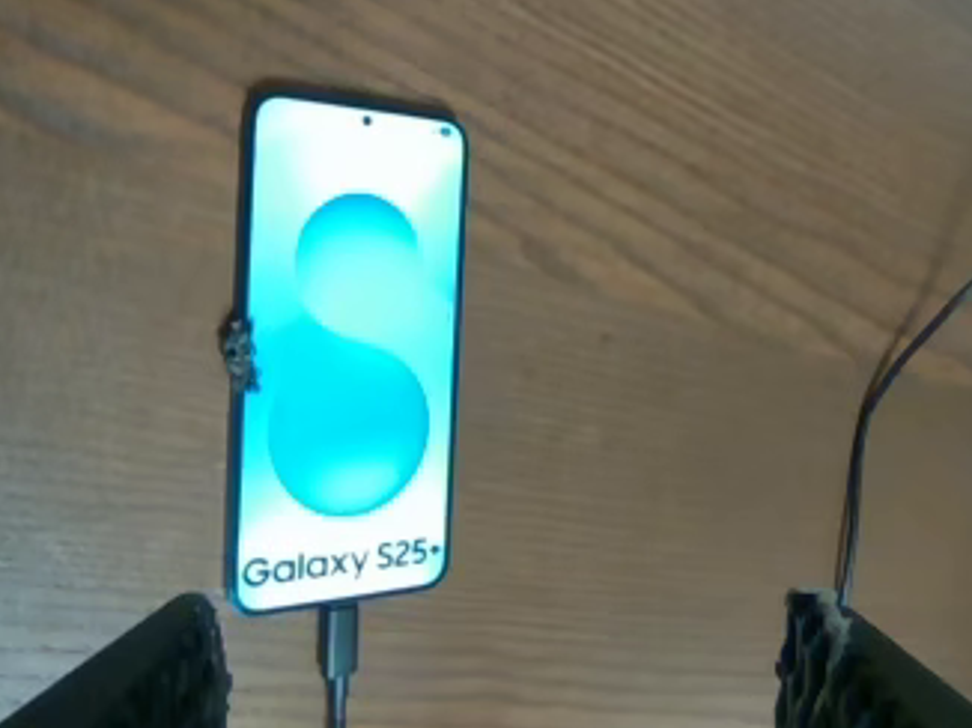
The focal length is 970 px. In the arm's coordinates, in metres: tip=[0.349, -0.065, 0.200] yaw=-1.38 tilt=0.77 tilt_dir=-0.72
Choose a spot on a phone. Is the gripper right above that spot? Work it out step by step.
Phone: at (350, 228)
Spot straight below the gripper: (47, 428)
Offset right in the picture ≈ 0.084 m
Offset up in the picture ≈ 0.057 m
Picture right, in the arm's axes = (cos(yaw), sin(yaw)) = (cos(-1.38), sin(-1.38)) = (0.190, -0.982)
Picture up, in the arm's axes = (-sin(yaw), cos(yaw)) = (0.982, 0.190)
Move = offset right · picture right + offset up · picture up = 0.084 · (0.190, -0.982) + 0.057 · (0.982, 0.190) = (0.072, -0.072) m
Goal = tip + move = (0.349, -0.065) + (0.072, -0.072) = (0.421, -0.137) m
Length of the move = √(0.072² + (-0.072)²) = 0.102 m
Lined up (within 0.02 m)? 0.102 ≥ 0.02, so no
